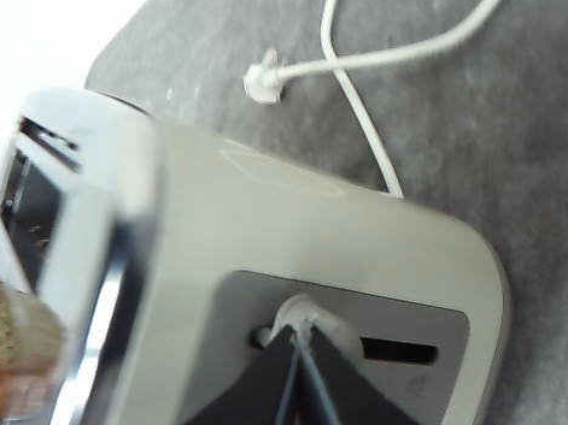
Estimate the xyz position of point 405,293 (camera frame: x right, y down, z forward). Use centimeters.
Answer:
(4.2, 2.8, 18.3)

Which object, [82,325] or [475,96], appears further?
[475,96]

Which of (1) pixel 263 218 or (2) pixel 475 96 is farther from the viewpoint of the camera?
(2) pixel 475 96

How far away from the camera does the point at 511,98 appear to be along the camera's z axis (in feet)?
0.863

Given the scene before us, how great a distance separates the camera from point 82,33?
3.097 ft

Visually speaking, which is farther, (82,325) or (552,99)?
(552,99)

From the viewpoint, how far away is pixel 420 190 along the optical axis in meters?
0.299

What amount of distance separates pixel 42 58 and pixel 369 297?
0.993 m

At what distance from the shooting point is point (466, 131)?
0.925 ft

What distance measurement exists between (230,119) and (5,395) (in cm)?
37.8

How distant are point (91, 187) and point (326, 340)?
8.3cm

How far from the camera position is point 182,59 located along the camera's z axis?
2.146 ft

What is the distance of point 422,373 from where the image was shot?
191 mm

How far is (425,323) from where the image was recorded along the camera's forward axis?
7.34 inches

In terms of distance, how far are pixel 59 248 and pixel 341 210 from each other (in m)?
0.088

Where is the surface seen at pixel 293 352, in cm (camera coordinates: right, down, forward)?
(0.2, 2.9, 11.1)

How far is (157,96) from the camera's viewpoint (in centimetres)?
70.0

